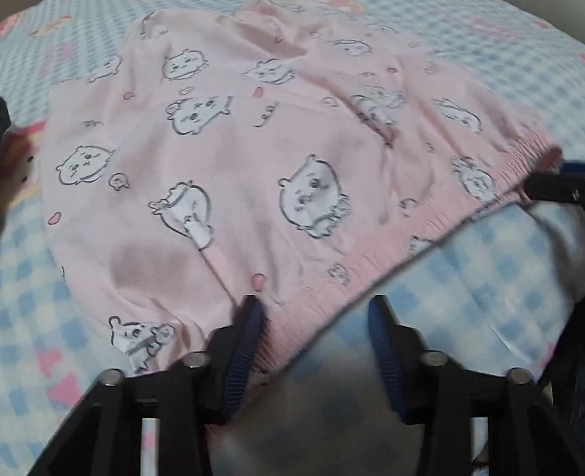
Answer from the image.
the depth at the surface at (273, 454) in cm?
Answer: 9.4
the depth at the surface at (235, 241) in cm?
Answer: 13.0
Check which of the surface at (223, 343) and the surface at (255, 240) is farther from the camera.
Answer: surface at (255, 240)
Let me know the depth of the surface at (363, 206). I need it in cm.
Answer: 14.1
Find the real distance, not the image one, between the surface at (363, 206) and the surface at (235, 241). I need it in cm.
Answer: 6.3
Depth to the surface at (112, 136), please. I need it in cm.
Answer: 17.6
What's the distance to the surface at (495, 139) from the camera position in cm?
Answer: 15.6
Using depth, how far is the surface at (112, 136) from the surface at (255, 240) in cm?
Answer: 14.3
